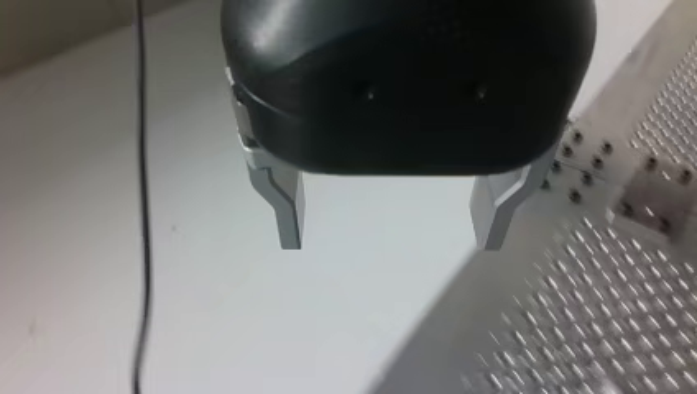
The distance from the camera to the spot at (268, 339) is 14.1 in.
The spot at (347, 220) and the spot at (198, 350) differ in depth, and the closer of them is the spot at (198, 350).
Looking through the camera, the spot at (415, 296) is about 15.1 in away.
